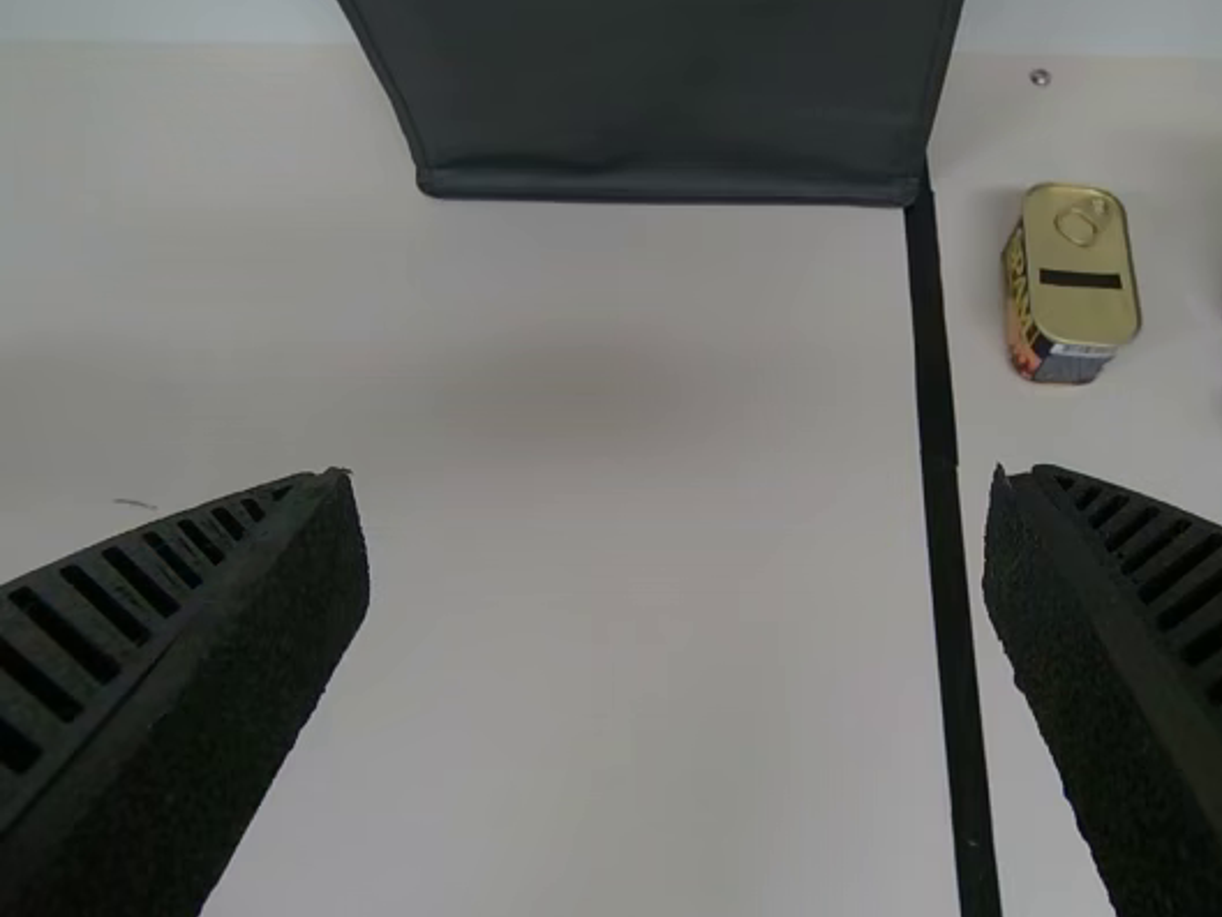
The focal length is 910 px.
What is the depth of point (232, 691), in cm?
8.2
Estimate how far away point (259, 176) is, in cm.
54.0
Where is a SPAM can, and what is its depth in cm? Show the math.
Position in the image: (1070, 264)
Opposite edges: (1066, 185), (1076, 381)
Span in pixels = sqrt((1076 - 1066)**2 + (381 - 185)**2) = 196 px
Actual span ~ 10.7 cm
Distance from the camera = focal length * actual span / span in pixels = 910 * 10.7 / 196 = 49.7 cm
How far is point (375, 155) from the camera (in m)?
0.548
